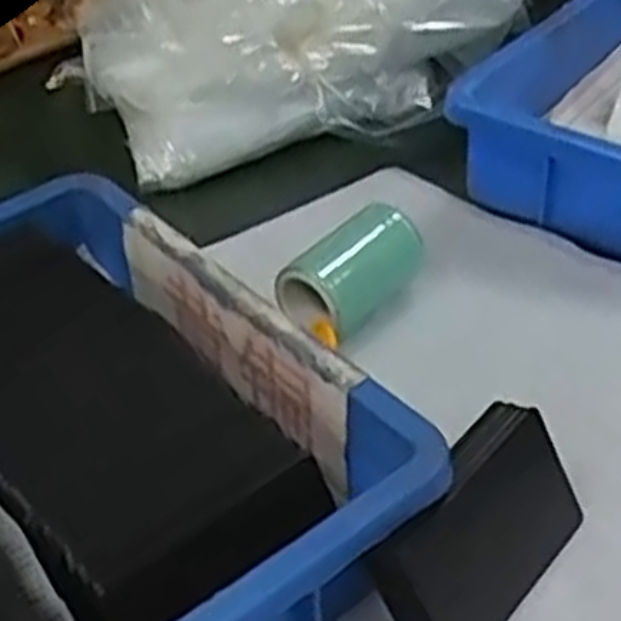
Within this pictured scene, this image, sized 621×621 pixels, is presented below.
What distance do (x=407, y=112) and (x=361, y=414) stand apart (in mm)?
298

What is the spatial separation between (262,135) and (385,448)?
0.267 m

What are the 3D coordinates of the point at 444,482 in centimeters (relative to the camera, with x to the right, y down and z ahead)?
(4.4, 5.7, 33.2)

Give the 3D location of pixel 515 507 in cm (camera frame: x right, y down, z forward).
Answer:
(7.4, 7.0, 35.9)

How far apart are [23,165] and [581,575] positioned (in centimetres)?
40.2

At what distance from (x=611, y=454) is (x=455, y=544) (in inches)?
3.73

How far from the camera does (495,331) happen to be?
0.456 meters

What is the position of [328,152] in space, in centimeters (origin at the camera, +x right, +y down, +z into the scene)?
(1.1, -9.1, 59.2)

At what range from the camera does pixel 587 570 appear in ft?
1.211

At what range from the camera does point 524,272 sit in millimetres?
484

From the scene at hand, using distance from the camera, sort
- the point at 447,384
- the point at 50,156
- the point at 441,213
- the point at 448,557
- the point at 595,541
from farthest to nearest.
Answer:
1. the point at 50,156
2. the point at 441,213
3. the point at 447,384
4. the point at 595,541
5. the point at 448,557

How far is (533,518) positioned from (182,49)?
32.8 cm

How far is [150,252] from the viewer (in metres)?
0.436

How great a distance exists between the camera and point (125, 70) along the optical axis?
22.23 inches

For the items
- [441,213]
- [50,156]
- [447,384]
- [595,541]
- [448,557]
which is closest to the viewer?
[448,557]

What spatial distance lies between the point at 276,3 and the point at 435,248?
161 millimetres

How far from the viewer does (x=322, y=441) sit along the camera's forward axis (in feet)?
1.268

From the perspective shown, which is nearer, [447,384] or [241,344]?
[241,344]

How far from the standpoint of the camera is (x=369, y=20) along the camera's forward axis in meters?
0.543

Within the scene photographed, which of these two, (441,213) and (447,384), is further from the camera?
(441,213)

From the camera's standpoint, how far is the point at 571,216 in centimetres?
49.4

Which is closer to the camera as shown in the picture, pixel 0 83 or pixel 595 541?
pixel 595 541

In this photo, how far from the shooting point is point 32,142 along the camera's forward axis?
0.616 meters
